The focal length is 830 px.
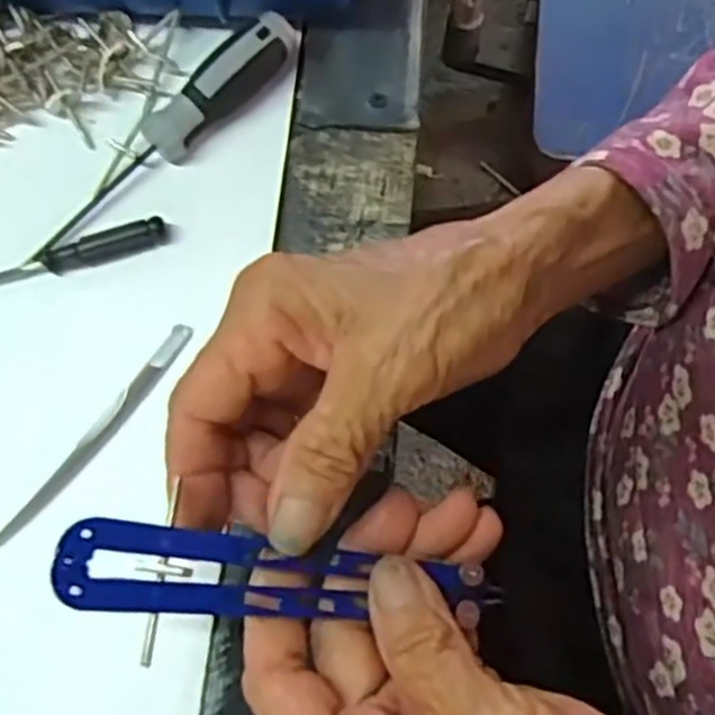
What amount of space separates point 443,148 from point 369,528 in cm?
97.0

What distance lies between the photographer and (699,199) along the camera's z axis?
0.254 meters

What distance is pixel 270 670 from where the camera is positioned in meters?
0.218

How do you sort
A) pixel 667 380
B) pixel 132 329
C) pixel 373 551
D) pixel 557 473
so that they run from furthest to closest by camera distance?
pixel 557 473 → pixel 132 329 → pixel 667 380 → pixel 373 551

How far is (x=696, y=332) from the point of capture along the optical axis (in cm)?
28.2

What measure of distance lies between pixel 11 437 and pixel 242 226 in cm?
12.0

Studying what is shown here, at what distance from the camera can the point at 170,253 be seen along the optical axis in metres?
0.336

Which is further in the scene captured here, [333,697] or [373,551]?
[373,551]

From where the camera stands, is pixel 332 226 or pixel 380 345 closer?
pixel 380 345

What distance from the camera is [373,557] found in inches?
9.50

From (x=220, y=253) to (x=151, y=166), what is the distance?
0.054 m

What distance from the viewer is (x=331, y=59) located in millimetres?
366

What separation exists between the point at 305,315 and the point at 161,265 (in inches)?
5.16

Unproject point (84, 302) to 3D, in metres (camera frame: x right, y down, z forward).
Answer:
(-0.109, -0.022, 0.332)

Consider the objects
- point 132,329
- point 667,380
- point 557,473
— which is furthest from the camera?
point 557,473

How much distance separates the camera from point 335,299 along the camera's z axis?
222 millimetres

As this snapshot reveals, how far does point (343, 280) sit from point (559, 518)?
21.9cm

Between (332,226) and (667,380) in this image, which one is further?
(332,226)

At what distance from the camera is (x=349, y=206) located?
342 millimetres

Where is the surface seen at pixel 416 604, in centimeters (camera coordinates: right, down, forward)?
(1.6, 6.6, 22.6)

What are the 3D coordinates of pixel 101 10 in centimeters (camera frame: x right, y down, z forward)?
(-11.8, -16.0, 37.5)

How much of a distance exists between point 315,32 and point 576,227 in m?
0.187

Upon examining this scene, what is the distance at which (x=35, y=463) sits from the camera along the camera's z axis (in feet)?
1.024
